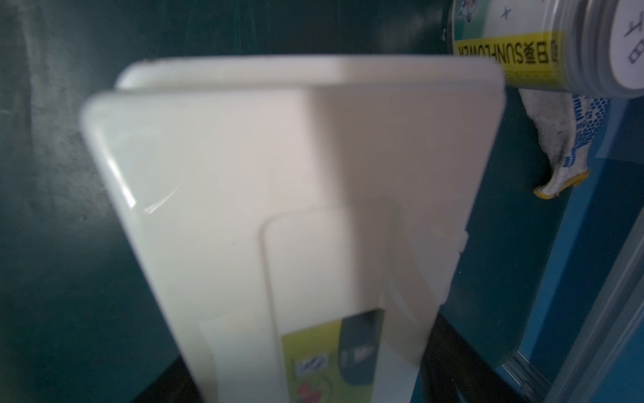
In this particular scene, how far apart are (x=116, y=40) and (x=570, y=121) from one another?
32.4cm

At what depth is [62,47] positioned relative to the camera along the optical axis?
103mm

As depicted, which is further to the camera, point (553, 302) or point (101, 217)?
point (553, 302)

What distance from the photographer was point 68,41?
103 mm

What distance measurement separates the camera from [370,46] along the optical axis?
0.146 meters

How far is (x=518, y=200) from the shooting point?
10.02 inches

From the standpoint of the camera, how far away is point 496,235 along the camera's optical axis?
26.6 cm

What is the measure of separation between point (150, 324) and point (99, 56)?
0.538 ft

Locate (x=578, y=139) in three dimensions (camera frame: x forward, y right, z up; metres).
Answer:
(0.203, 0.232, 0.043)

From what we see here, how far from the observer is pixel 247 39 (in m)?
0.124

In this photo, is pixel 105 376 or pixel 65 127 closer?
pixel 65 127

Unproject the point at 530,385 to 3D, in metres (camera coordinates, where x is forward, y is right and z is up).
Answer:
(0.398, 0.369, -0.319)

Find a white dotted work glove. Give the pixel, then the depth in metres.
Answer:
(565,139), 0.205 metres

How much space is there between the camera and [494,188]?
0.234 meters

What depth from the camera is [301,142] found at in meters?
0.048

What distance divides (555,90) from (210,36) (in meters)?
0.193

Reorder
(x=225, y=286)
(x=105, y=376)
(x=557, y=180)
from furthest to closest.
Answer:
(x=557, y=180) > (x=105, y=376) > (x=225, y=286)

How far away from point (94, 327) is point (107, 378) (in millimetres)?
49
